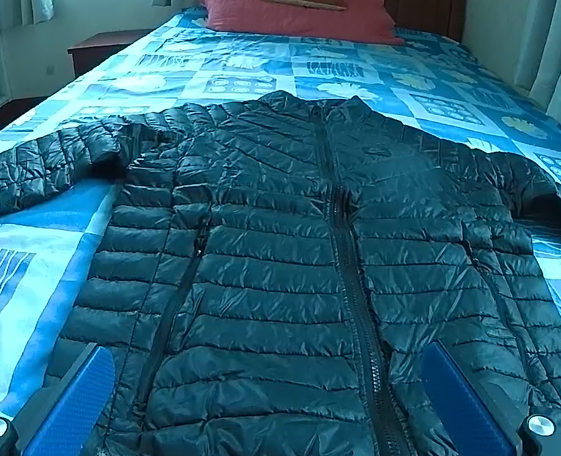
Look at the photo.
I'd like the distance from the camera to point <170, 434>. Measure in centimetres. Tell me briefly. In camera coordinates, point <170, 434> has a depth of 20.4 centimetres.
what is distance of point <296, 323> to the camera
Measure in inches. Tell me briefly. The z-distance from the camera to point <296, 323> is 11.8 inches.
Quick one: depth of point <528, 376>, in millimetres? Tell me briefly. Measured from the camera, point <528, 376> is 270 millimetres away.
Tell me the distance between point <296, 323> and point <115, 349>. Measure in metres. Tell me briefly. In the real scene, point <296, 323> and point <115, 349> are separated by 0.145 metres, point to point.
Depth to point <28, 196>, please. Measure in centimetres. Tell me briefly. Looking through the camera, point <28, 196> is about 39.8 centimetres away.
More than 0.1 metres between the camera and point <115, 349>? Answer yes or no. yes
